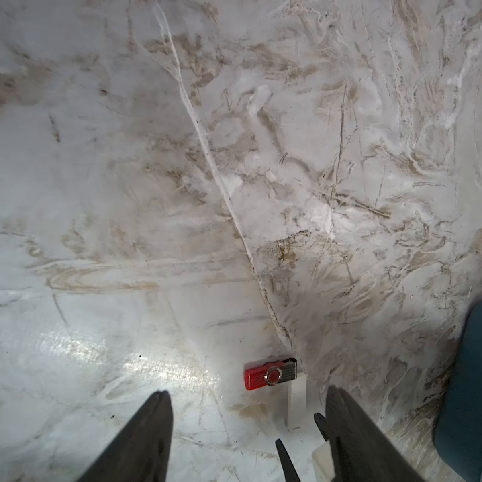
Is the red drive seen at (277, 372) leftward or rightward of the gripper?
right

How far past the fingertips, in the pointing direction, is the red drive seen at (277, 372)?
119 millimetres

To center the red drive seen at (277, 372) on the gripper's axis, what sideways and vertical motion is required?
right: 26 millimetres / down: 127 millimetres

